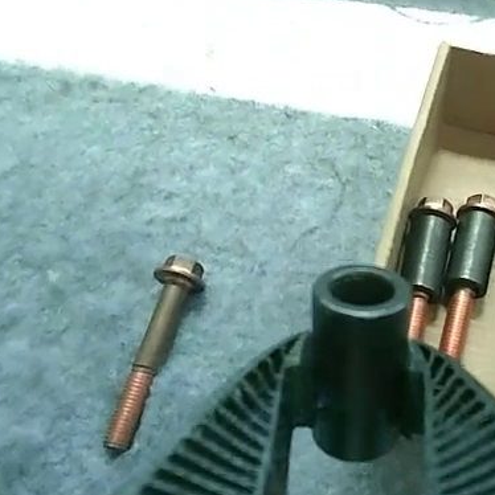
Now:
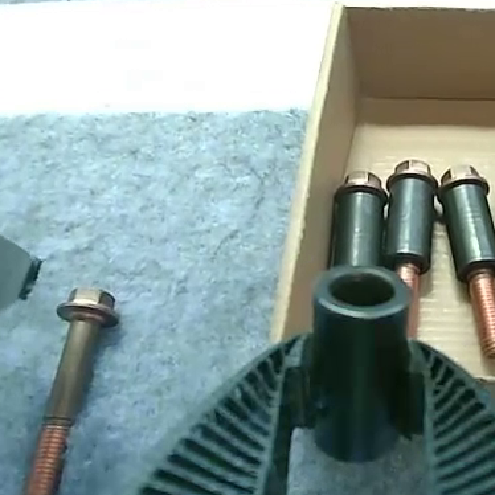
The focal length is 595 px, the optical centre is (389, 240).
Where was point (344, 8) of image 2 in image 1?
[450, 48]
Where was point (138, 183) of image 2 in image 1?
[233, 166]
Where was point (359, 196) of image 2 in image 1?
[432, 219]
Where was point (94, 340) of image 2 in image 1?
[181, 303]
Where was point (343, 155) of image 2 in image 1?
[421, 176]
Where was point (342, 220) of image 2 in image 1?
[413, 238]
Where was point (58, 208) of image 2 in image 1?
[160, 176]
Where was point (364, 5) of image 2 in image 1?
[467, 48]
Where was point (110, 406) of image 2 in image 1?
[189, 365]
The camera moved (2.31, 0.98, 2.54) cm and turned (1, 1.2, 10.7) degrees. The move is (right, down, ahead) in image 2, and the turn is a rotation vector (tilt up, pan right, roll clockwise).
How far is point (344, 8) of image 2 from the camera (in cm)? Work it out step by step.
In image 1: (450, 48)
Lens distortion: small
Without the rotation = (450, 48) rotated by (-1, -1.2, -10.7) degrees = (402, 53)
Parallax in x = 402 − 344 = 58 px
Pixels from centre = 402 − 389 = 13 px
Depth = (focal length × move right − pixels from centre × move ahead) ÷ parallax = (595 × 2.31 − 13 × 2.54) ÷ 58 = (1374.45 − 33.02) ÷ 58 = 1341.43 ÷ 58 = 23.1 cm
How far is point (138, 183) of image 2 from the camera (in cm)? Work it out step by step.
In image 1: (233, 166)
Lens distortion: small
Without the rotation = (233, 166) rotated by (-1, -1.2, -10.7) degrees = (210, 208)
Parallax in x = 210 − 138 = 72 px
Pixels from centre = 210 − 389 = -179 px
Depth = (focal length × move right − pixels from centre × move ahead) ÷ parallax = (595 × 2.31 − (-179) × 2.54) ÷ 72 = (1374.45 − (-454.66)) ÷ 72 = 1829.11 ÷ 72 = 25.4 cm
